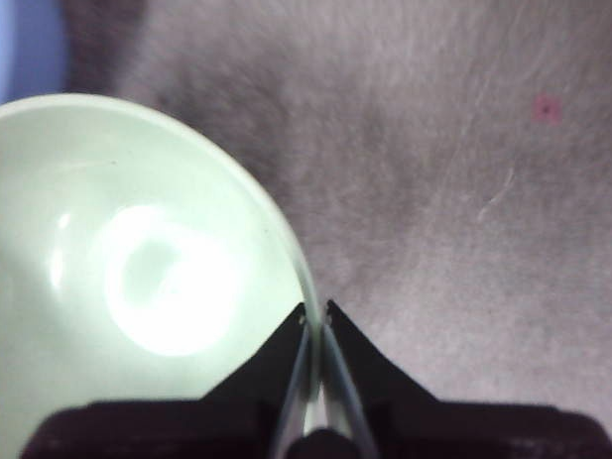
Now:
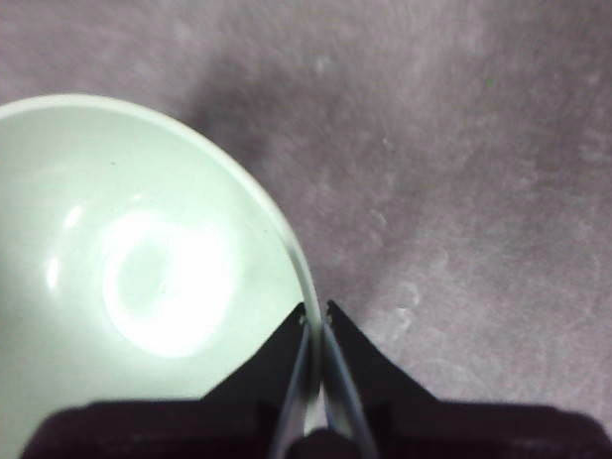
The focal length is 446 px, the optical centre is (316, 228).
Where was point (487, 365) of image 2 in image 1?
[274, 21]
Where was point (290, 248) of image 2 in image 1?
moved
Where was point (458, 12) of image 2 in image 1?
out of view
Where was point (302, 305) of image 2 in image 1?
on the gripper
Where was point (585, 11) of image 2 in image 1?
out of view
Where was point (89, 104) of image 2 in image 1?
moved
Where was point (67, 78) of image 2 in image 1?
out of view
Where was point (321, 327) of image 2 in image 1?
on the gripper
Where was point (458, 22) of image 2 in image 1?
out of view
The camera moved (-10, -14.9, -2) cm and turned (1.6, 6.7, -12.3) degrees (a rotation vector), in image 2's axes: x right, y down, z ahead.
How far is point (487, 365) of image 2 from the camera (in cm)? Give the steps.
In image 1: (274, 21)
Lens distortion: small
Corrected for the turn = (274, 21) rotated by (-1.6, -6.7, 12.3) degrees = (266, 24)
Disparity in y = 24 − 365 = -341 px
Pixels from centre = 24 − 228 = -204 px
Depth = (focal length × move down − pixels from centre × move ahead) / disparity = (446 × (-14.9) − (-204) × (-2)) / (-341) = (-6645.4 − 408) / (-341) = -7053.4 / (-341) = 20.7 cm
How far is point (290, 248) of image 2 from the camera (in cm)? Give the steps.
In image 1: it moved, so can't triangulate
Depth by eye ≈ 11.4 cm
